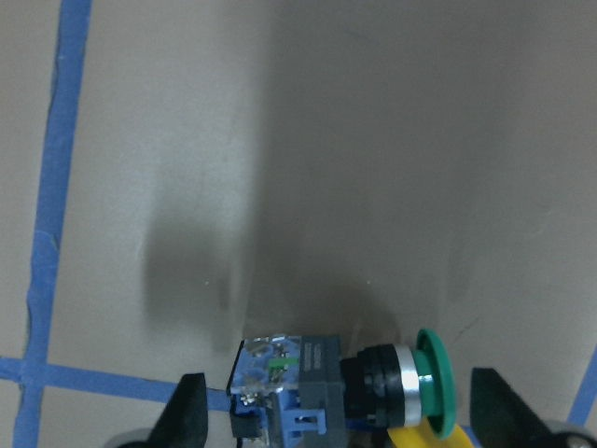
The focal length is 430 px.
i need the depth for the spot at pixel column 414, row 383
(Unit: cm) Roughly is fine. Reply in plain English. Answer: In camera coordinates, the spot at pixel column 414, row 383 has a depth of 15 centimeters.
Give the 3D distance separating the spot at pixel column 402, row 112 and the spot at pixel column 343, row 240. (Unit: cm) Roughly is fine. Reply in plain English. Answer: The straight-line distance between the spot at pixel column 402, row 112 and the spot at pixel column 343, row 240 is 5 centimeters.
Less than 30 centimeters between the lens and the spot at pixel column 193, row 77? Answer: yes
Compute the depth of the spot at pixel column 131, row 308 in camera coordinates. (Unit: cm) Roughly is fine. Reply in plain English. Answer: Looking through the camera, the spot at pixel column 131, row 308 is about 17 centimeters away.
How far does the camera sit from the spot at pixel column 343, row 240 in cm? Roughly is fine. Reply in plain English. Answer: In camera coordinates, the spot at pixel column 343, row 240 has a depth of 17 centimeters.
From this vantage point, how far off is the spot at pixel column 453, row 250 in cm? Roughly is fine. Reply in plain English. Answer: From the viewpoint of this photo, the spot at pixel column 453, row 250 is 18 centimeters away.
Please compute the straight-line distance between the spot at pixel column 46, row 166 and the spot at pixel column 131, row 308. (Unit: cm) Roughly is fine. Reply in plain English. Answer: distance from the spot at pixel column 46, row 166 to the spot at pixel column 131, row 308 is roughly 6 centimeters
